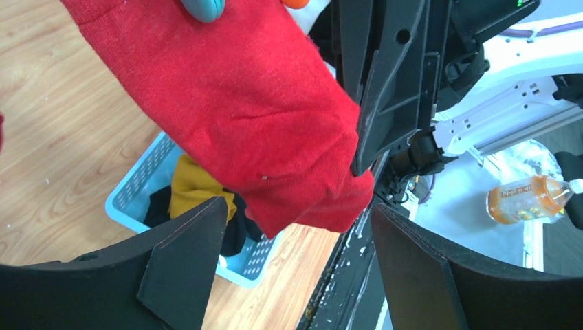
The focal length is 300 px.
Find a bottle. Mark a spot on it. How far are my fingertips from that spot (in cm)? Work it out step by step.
Where the fingertips would meet: at (295, 205), depth ≈ 14.9 cm
Bottle: at (531, 199), depth ≈ 70.6 cm
Ahead = object depth - fingertip depth = 70.6 - 14.9 = 55.7 cm
Right of the fingertips ≈ 56.5 cm
Down from the fingertips ≈ 5.6 cm
Straight-line distance = sqrt(ahead^2 + right^2 + down^2) = sqrt(55.7^2 + 56.5^2 + 5.6^2) = 79.5 cm
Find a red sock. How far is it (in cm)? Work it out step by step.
Position in the image: (229, 80)
Edges: (173, 139), (304, 36)
Apparent size = sqrt((304 - 173)^2 + (139 - 36)^2) = 167 px
True size ≈ 7.8 cm
Distance from the camera = focal length * true size / apparent size = 300 * 7.8 / 167 = 14.0 cm
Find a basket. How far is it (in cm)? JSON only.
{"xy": [132, 207], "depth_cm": 41.7}
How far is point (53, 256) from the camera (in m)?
0.36
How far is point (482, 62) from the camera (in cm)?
29.2
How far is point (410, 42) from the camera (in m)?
0.16
